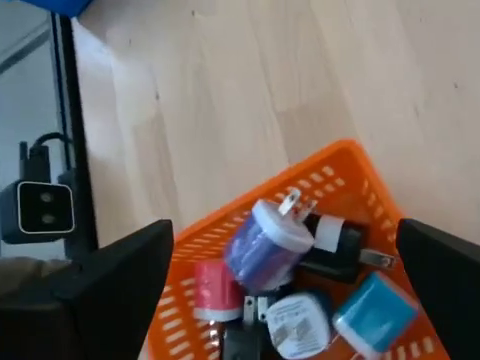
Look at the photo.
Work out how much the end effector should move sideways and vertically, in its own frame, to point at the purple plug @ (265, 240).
0.3 inches to the left, 0.9 inches down
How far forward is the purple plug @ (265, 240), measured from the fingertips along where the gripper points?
1.3 inches
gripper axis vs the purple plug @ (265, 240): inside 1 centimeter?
no
